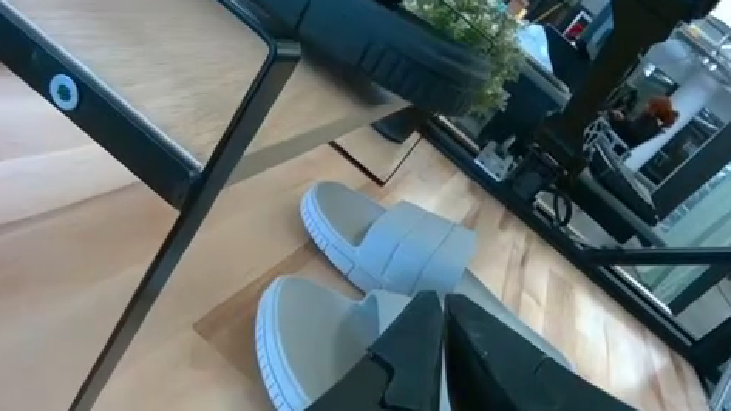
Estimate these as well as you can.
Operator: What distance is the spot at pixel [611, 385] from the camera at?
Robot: 48.8 centimetres
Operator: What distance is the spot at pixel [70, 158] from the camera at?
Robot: 30.0 centimetres
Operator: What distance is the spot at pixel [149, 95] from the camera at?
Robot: 11.7 centimetres
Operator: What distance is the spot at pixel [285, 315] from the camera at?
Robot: 27.0 centimetres
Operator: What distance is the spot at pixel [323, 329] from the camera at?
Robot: 28.4 centimetres
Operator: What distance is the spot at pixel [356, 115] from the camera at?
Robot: 19.4 centimetres
